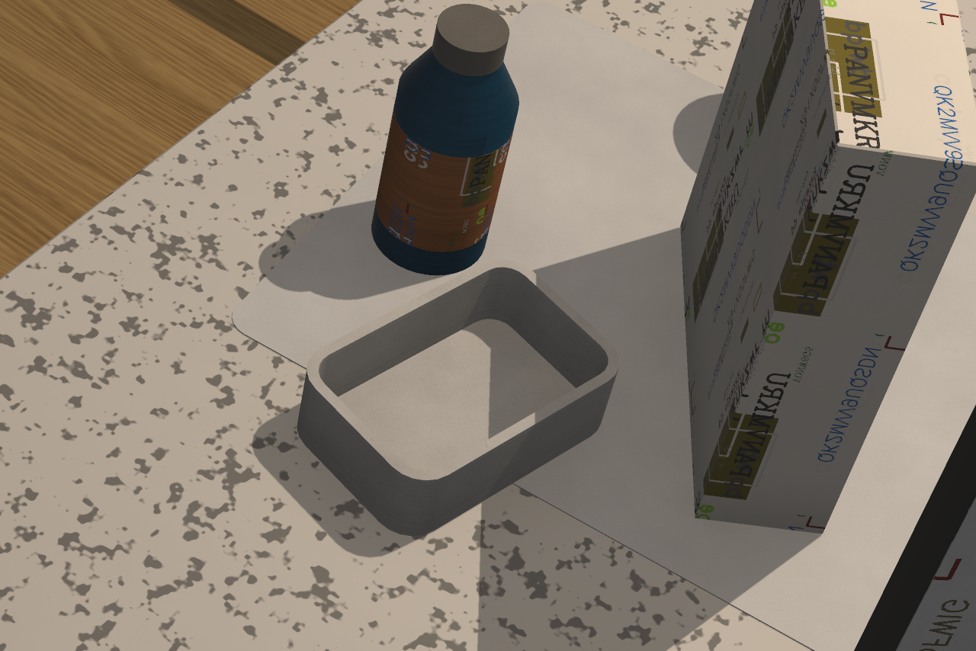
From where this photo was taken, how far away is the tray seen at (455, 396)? Relative to the camera, the tray seen at (455, 396) sits at a depth of 98.4 centimeters.
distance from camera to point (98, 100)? The distance between the camera and point (98, 100) comes out to 195.8 centimeters.
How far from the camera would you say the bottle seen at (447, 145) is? The picture puts the bottle seen at (447, 145) at a depth of 97.7 centimeters.
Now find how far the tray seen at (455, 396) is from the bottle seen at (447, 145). A string stretched from the bottle seen at (447, 145) to the tray seen at (455, 396) would measure 10.4 centimeters.
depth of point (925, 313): From the lens, point (925, 313) is about 107.0 centimeters away.
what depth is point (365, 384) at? The z-distance from the camera to point (365, 384) is 98.0 centimeters.
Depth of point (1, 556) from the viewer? The z-distance from the camera to point (1, 556) is 89.5 centimeters.
